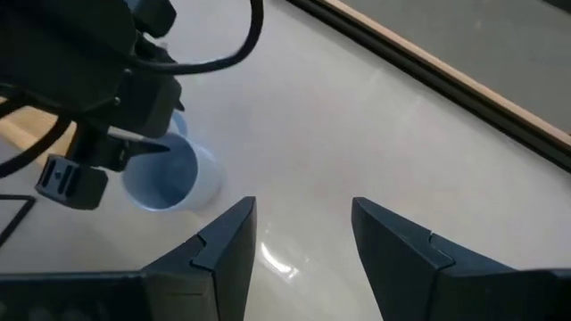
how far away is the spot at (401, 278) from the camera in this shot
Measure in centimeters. 8
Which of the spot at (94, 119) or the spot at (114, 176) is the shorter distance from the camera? spot at (94, 119)
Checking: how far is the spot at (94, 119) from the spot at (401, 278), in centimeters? 21
